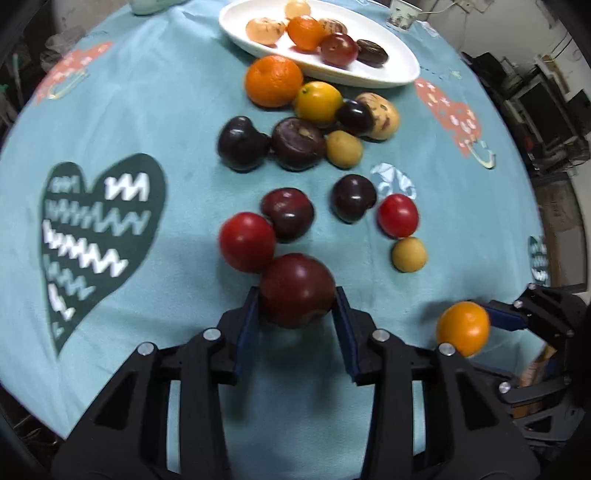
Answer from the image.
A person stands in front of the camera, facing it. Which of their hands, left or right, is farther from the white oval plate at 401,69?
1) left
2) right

2)

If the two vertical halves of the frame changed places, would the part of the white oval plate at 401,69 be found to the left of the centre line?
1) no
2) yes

2)

